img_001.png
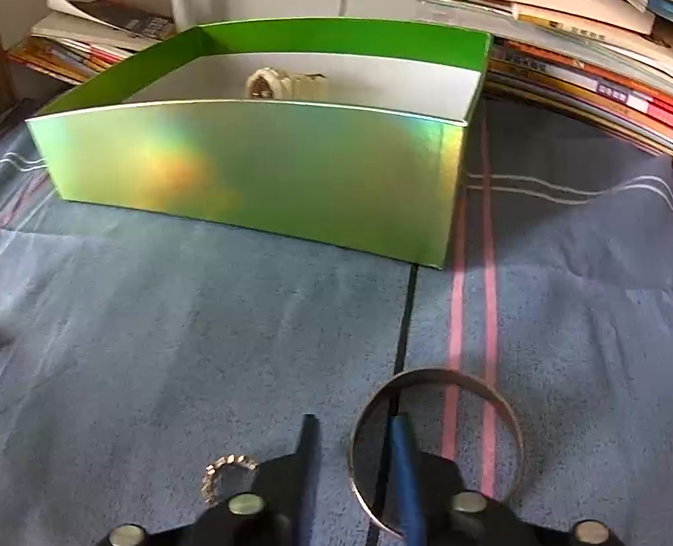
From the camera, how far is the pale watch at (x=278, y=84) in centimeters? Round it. 28 centimeters
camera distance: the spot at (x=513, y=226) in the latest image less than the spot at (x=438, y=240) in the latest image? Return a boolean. False
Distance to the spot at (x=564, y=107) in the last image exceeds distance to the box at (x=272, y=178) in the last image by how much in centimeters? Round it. 11 centimeters
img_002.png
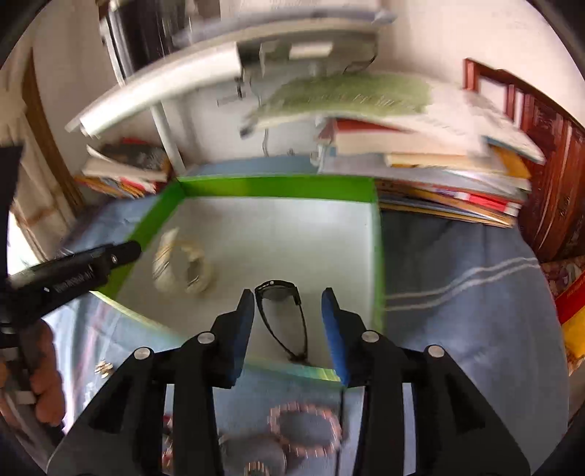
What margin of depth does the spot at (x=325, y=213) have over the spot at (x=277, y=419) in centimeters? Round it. 13 centimeters
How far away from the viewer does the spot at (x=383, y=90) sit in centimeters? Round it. 19 centimeters
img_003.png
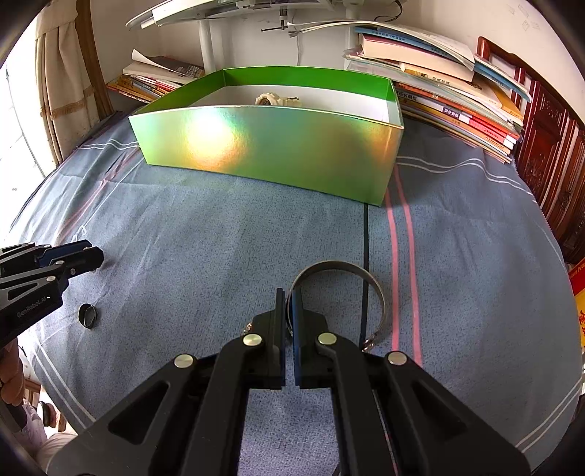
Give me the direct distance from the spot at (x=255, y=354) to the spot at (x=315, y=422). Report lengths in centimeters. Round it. 6 centimeters
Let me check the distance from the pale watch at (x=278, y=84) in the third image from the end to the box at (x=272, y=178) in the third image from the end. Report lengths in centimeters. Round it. 14 centimeters
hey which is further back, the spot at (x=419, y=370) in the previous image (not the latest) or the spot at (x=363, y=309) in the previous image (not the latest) The spot at (x=363, y=309) in the previous image (not the latest)
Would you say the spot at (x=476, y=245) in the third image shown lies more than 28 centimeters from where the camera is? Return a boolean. False
